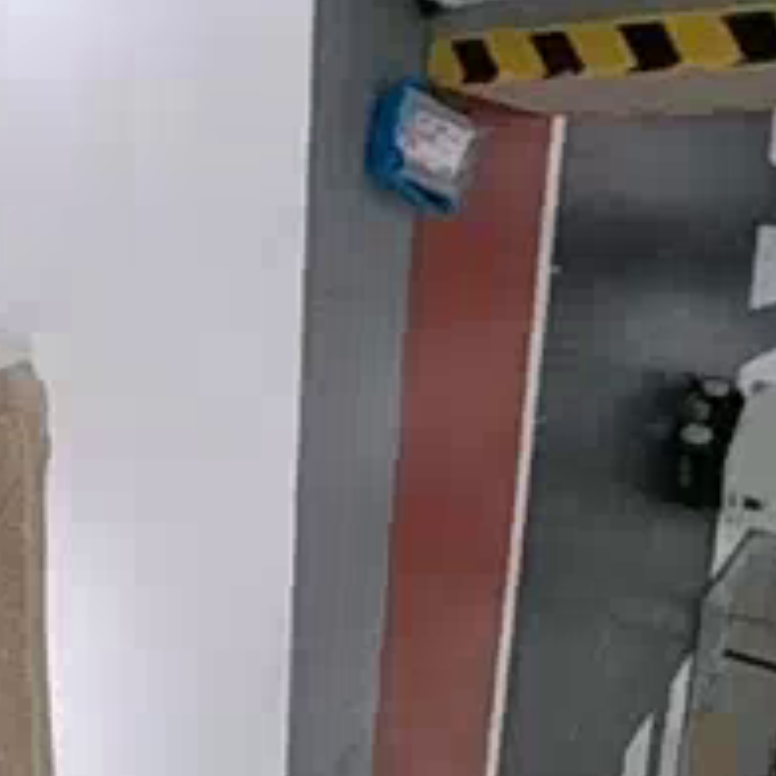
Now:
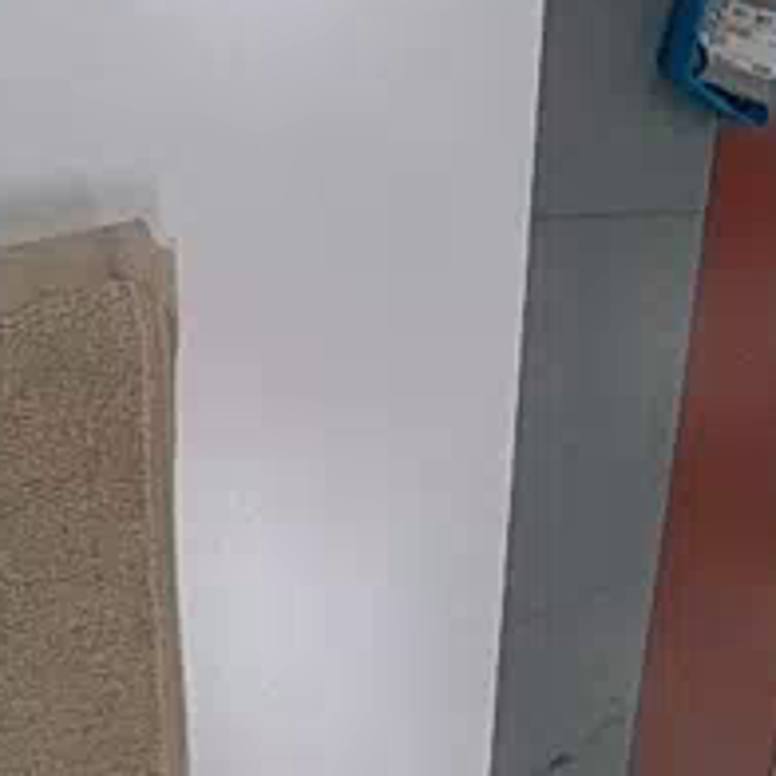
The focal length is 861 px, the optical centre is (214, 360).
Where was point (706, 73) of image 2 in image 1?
[403, 171]
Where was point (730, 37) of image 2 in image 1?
[419, 142]
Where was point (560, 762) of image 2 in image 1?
out of view
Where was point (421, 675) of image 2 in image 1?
[232, 715]
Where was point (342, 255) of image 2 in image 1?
[168, 375]
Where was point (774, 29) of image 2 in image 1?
[451, 137]
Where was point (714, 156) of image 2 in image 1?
[413, 239]
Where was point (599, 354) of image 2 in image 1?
[330, 412]
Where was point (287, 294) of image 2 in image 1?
[128, 410]
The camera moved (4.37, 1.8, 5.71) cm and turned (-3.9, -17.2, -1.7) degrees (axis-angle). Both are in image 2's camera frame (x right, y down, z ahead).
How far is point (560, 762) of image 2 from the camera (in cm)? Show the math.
Match in image 1: out of view, so can't triangulate
Depth by eye ≈ 193.8 cm
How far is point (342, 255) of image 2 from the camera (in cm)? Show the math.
Match in image 1: (168, 375)
Lens distortion: small
Corrected for the turn = (168, 375) rotated by (3.9, 17.2, 1.7) degrees = (432, 318)
Parallax in x = 432 − 342 = 90 px
Pixels from centre = 432 − 214 = 218 px
Depth = (focal length × move right − pixels from centre × move ahead) ÷ parallax = (861 × 4.37 − 218 × 5.71) ÷ 90 = (3762.57 − 1244.78) ÷ 90 = 2517.79 ÷ 90 = 28.0 cm
